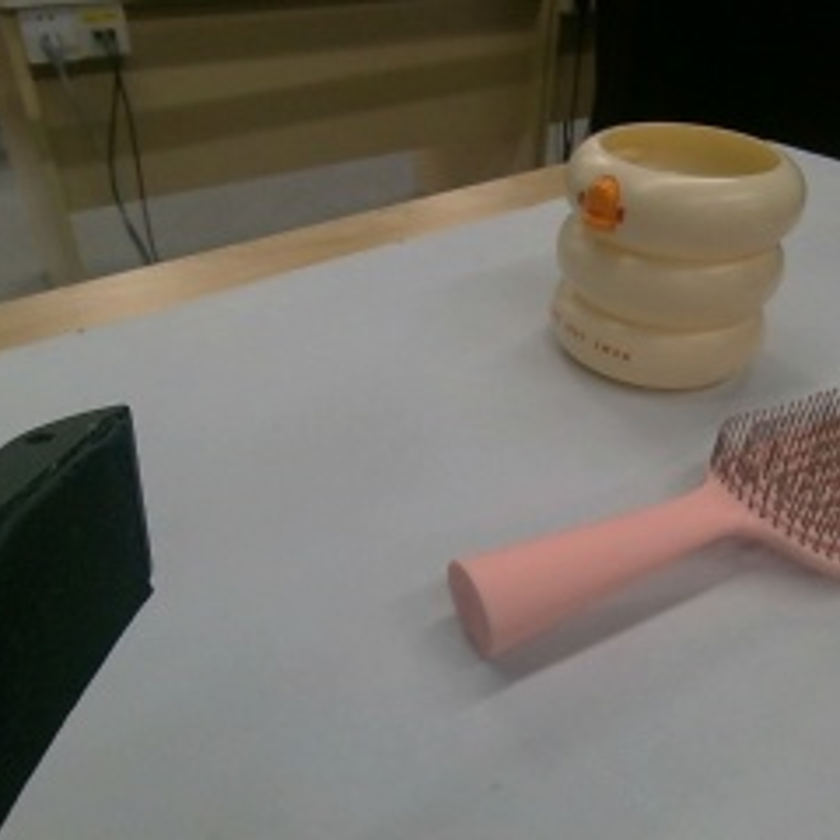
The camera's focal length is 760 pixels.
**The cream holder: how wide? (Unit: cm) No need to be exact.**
10

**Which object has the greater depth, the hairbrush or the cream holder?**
cream holder

